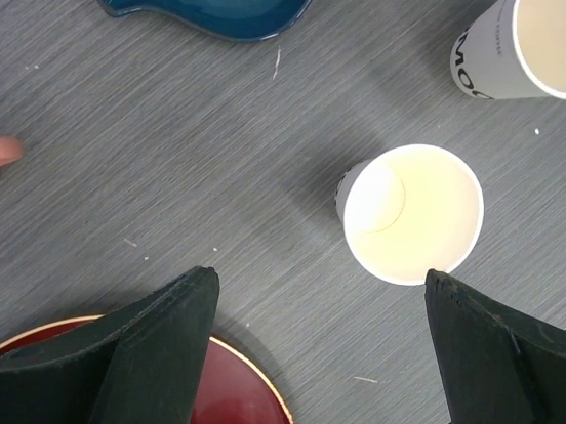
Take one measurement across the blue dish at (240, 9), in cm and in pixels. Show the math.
True size ≈ 13.5 cm
Opposite edges: (105, 10), (305, 10)
Apparent size = 305 − 105 = 200 px
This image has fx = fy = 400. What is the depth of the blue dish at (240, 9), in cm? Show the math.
Depth = focal length × true size / apparent size = 400 × 13.5 / 200 = 27.0 cm
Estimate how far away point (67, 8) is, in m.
0.288
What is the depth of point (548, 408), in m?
0.068
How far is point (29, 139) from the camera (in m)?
0.299
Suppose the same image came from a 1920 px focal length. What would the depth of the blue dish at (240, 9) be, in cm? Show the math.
Depth = focal length × true size / apparent size = 1920 × 13.5 / 200 = 129.6 cm
